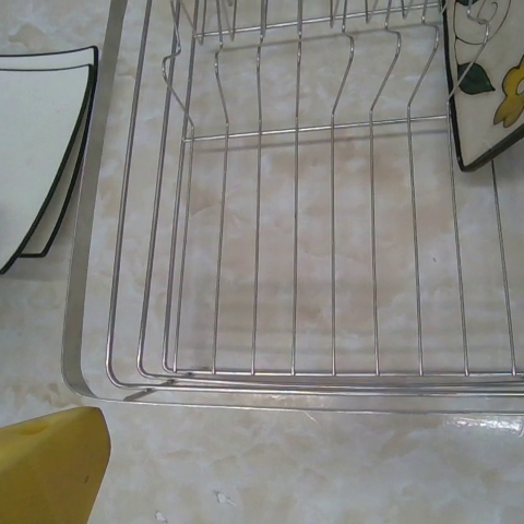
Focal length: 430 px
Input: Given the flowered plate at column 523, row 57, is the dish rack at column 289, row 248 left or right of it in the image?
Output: left
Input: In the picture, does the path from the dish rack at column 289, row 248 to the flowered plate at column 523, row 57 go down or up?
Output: up
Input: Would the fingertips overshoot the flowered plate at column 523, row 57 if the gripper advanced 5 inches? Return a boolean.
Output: False
